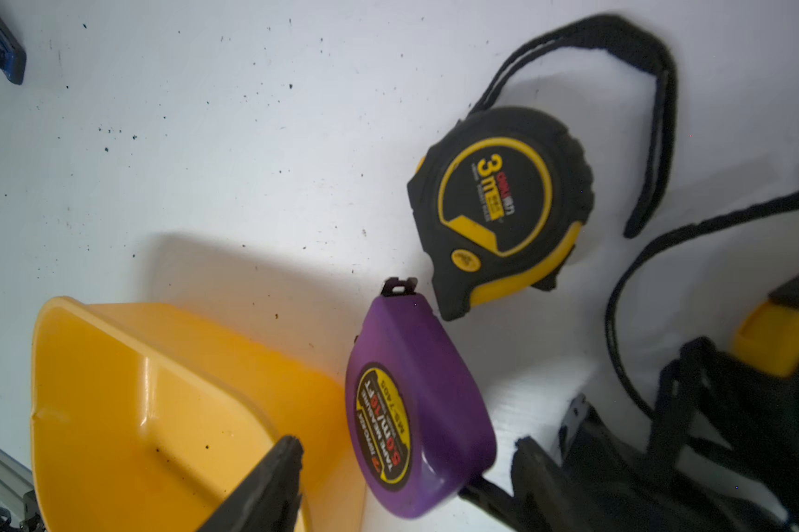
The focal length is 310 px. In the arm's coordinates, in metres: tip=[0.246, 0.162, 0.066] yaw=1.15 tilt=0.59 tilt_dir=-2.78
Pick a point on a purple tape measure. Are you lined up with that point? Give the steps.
Purple tape measure: pixel (414, 414)
Where the gripper would land: (410, 443)
Offset right in the image ≈ 0.001 m
Offset up in the image ≈ 0.008 m
Image right, in the arm's axes = (cos(yaw), sin(yaw)) = (cos(1.15), sin(1.15)) = (0.408, 0.913)
Image up, in the arm's axes = (-sin(yaw), cos(yaw)) = (-0.913, 0.408)
Move = offset right × image right + offset up × image up = 0.001 × (0.408, 0.913) + 0.008 × (-0.913, 0.408) = (-0.007, 0.004) m
Goal = tip + move = (0.246, 0.162) + (-0.007, 0.004) = (0.239, 0.166) m
Length of the move = √((-0.007)² + 0.004²) = 0.008 m
Lined up (within 0.02 m)? 0.008 < 0.02, so yes
